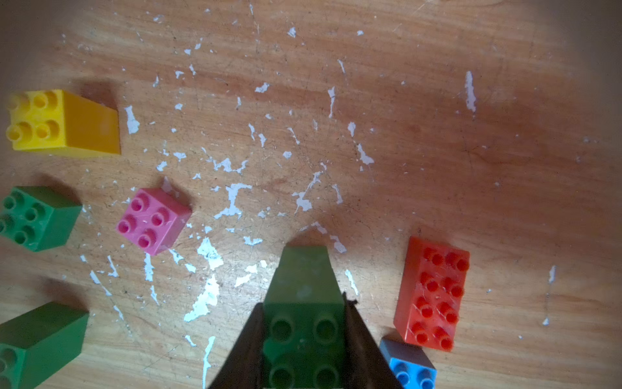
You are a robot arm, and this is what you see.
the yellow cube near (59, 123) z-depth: 0.123 m.
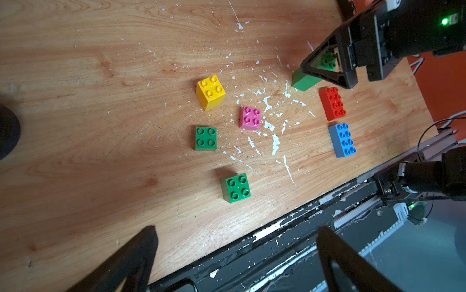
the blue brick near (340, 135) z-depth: 0.326 m.
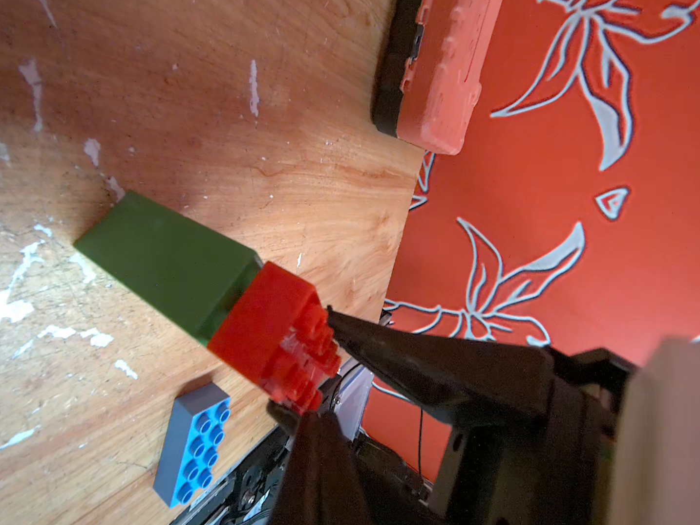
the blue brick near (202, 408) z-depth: 0.207 m.
